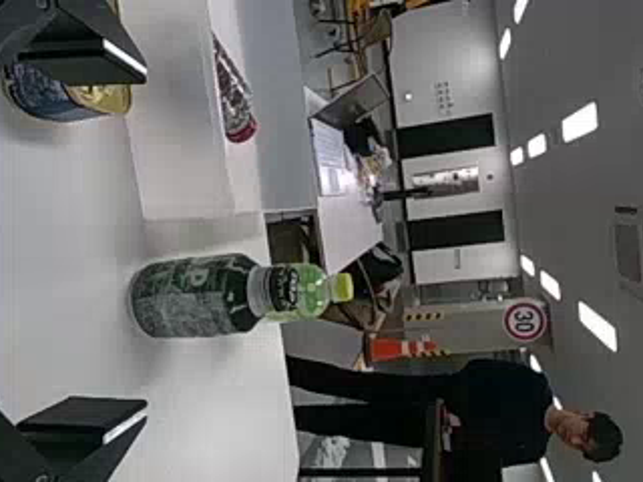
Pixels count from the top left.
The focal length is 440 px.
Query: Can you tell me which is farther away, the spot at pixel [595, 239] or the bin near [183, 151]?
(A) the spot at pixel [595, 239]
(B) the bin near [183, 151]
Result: (A)
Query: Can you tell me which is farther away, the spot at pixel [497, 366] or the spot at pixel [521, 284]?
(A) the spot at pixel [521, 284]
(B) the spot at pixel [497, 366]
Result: (A)
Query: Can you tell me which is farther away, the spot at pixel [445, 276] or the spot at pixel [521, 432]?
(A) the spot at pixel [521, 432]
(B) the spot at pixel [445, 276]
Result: (B)
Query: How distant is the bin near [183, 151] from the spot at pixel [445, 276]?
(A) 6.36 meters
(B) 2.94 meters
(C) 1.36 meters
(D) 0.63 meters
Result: (A)
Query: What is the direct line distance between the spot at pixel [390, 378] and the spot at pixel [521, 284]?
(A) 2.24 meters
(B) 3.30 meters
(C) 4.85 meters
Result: (C)
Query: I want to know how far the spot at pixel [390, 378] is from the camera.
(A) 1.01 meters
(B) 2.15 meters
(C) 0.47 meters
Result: (B)
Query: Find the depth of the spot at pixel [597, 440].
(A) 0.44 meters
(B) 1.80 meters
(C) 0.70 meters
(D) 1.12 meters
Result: (B)
